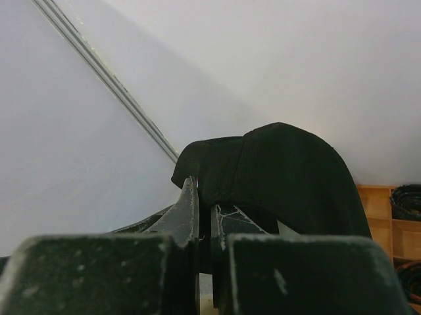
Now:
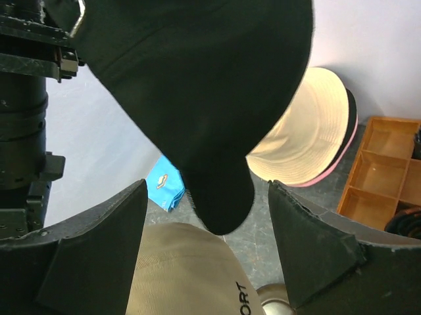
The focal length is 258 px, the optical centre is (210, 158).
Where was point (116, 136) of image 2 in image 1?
[112, 218]
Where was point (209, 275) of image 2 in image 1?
out of view
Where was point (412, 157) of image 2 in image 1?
[393, 217]
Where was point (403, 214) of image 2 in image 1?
[402, 269]
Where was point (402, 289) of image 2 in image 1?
on the gripper
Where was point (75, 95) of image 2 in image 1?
[77, 180]
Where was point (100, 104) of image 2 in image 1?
[100, 187]
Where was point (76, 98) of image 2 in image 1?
[78, 182]
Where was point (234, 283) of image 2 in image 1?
out of view
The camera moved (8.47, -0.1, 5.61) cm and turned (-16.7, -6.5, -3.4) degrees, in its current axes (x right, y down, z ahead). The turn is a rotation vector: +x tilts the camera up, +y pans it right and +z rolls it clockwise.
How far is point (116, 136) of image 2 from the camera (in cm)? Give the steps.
In image 1: (112, 218)
Lens distortion: small
With the camera's turn undone = (112, 218) rotated by (16.7, 6.5, 3.4) degrees = (145, 136)
Parallax in x = 145 - 116 = 29 px
Pixels from centre = 145 - 210 = -65 px
Depth = (focal length · move right - pixels from centre · move ahead) / parallax = (258 · 8.47 - (-65) · 5.61) / 29 = (2185.26 - (-364.65)) / 29 = 2549.91 / 29 = 87.9 cm
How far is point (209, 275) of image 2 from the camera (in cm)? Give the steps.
In image 1: out of view, so can't triangulate
Depth by eye ≈ 19.9 cm
